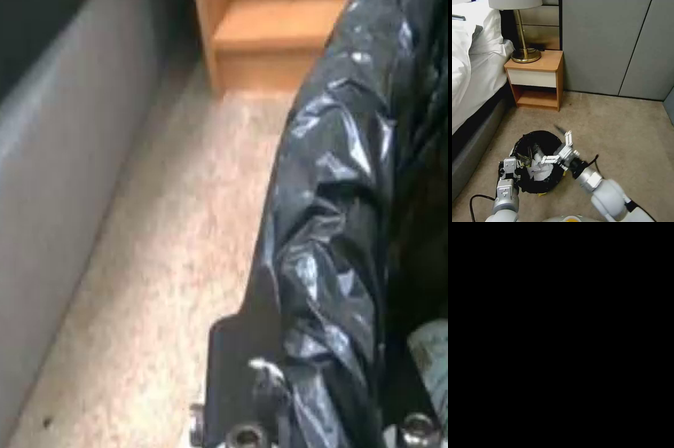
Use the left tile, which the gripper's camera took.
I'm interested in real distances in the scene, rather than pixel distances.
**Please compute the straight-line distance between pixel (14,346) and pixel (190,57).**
43.2 centimeters

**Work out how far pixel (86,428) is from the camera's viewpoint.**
47.8 centimeters

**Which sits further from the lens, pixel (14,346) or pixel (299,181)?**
pixel (14,346)

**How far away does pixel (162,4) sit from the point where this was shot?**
71.7 centimeters

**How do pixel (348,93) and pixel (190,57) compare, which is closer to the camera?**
pixel (348,93)

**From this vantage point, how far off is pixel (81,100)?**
56.8 centimeters

